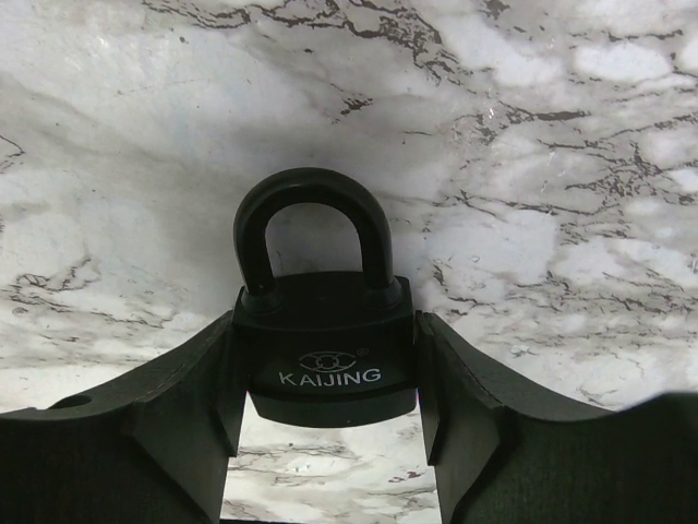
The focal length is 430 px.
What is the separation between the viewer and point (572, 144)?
112 mm

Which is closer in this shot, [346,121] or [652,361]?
[346,121]

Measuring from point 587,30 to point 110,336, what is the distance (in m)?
0.17

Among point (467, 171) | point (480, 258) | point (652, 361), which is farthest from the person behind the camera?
point (652, 361)

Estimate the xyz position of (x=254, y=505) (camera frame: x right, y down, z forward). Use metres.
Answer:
(-0.062, 0.152, 0.270)

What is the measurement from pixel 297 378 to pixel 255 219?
0.169 ft

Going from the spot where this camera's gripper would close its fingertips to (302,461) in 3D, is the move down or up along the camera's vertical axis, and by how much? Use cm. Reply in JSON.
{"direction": "down", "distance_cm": 8.6}

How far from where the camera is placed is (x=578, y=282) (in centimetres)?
14.8

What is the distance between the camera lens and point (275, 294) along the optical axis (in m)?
0.12

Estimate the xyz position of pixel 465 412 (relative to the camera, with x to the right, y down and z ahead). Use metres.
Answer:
(0.021, 0.027, 0.080)

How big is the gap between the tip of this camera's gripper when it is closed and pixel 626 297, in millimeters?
107

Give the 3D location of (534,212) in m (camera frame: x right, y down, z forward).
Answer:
(0.054, -0.016, 0.127)

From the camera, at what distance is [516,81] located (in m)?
0.10

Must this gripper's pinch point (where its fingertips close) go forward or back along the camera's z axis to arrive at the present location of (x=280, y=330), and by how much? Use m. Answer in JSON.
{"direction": "back", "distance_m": 0.029}

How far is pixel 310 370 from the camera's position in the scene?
127 millimetres

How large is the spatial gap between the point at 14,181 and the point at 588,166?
15.4 cm

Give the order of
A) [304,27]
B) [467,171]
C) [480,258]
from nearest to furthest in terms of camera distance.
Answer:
[304,27], [467,171], [480,258]

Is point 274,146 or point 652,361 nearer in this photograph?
point 274,146

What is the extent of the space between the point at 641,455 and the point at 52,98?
125 mm

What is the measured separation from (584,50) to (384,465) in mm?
218

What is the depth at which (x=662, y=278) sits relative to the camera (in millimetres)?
150

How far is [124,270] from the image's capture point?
0.436 ft

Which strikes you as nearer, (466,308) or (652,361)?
(466,308)

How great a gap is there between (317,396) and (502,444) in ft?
0.27

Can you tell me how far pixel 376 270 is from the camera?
118 millimetres

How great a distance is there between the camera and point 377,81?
0.325ft

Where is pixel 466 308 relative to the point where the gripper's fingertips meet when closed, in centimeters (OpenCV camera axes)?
(4.8, -0.4, 0.5)
